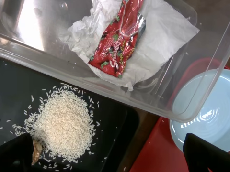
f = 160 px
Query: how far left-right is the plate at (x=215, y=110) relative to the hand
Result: Approximately 21.9 centimetres to the right.
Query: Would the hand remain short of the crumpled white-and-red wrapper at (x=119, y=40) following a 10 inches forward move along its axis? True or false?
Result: False.
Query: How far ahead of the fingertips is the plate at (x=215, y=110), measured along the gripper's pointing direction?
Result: Around 19.6 centimetres forward.
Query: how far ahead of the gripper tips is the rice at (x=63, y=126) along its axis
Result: Roughly 14.7 centimetres ahead of the tips.
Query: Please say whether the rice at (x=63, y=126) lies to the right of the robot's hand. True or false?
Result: False.
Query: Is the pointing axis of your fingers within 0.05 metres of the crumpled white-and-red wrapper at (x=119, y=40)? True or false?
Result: True.
